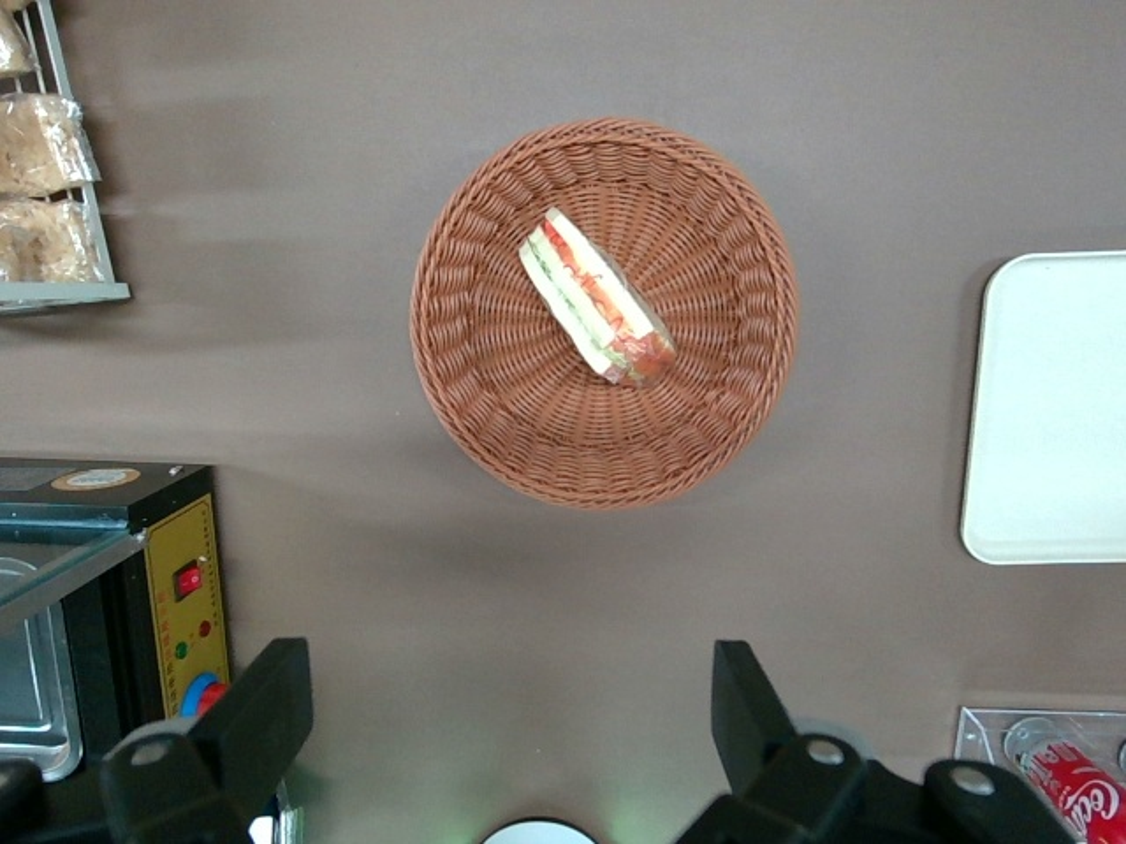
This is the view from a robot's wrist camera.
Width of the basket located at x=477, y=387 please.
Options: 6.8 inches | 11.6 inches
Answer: 11.6 inches
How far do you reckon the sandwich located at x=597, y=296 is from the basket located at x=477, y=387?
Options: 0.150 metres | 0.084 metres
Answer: 0.150 metres
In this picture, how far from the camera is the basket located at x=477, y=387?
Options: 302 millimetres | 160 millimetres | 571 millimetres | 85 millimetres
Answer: 571 millimetres
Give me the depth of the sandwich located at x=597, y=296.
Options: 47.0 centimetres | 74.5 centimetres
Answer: 47.0 centimetres
